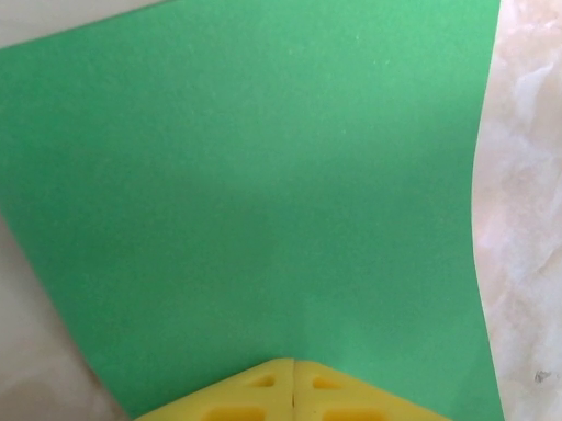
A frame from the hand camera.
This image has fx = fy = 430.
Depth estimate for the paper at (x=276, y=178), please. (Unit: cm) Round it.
Depth: 9 cm.
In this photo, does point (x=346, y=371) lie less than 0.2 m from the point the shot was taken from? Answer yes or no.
yes
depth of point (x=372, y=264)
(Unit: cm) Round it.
I'd estimate 10 cm.
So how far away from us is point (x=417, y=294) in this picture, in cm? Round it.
Roughly 11 cm.
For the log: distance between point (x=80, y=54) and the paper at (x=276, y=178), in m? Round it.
Somewhere around 0.04 m.
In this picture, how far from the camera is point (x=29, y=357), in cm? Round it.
The camera is 7 cm from point (x=29, y=357).
